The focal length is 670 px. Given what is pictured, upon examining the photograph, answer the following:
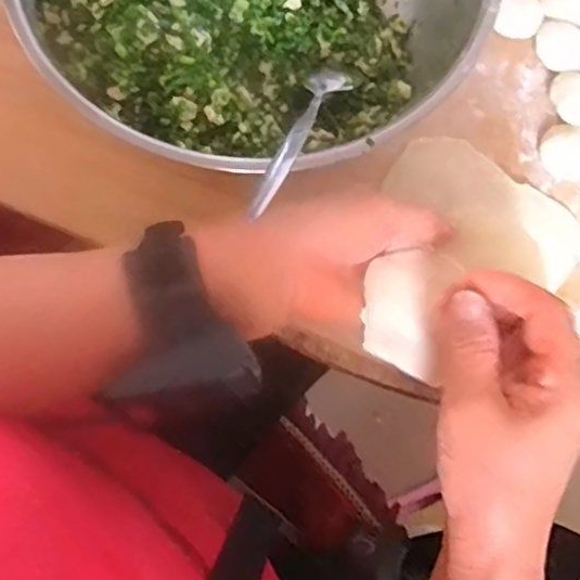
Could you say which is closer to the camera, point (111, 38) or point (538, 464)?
point (538, 464)

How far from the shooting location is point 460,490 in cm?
31.0

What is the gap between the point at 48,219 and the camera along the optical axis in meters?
0.43

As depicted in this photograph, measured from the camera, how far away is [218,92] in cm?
37.7

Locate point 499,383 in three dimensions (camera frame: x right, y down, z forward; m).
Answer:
(0.091, 0.040, 0.308)

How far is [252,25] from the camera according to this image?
398mm

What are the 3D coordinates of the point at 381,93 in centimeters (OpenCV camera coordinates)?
(5.5, -12.1, 41.2)

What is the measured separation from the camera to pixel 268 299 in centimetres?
34.3

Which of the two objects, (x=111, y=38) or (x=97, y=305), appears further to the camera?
(x=111, y=38)

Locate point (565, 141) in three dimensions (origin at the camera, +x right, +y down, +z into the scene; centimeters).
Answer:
(18.1, -10.0, 45.7)

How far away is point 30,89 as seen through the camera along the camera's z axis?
1.388 ft

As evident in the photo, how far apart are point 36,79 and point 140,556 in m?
0.30

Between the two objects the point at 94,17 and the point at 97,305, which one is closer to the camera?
the point at 97,305

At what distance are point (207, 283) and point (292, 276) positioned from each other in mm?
44

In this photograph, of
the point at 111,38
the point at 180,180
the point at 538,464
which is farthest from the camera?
the point at 180,180

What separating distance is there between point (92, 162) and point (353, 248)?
19.6 cm

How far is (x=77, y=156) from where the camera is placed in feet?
1.43

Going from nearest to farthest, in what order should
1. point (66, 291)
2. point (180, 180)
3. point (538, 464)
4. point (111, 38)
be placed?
point (538, 464)
point (66, 291)
point (111, 38)
point (180, 180)

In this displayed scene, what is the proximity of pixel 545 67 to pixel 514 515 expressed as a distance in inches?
12.11

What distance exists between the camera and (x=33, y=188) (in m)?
0.43

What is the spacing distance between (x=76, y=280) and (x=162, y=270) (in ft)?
0.14

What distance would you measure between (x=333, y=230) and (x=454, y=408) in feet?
0.34

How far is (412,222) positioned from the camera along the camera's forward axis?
0.37 meters
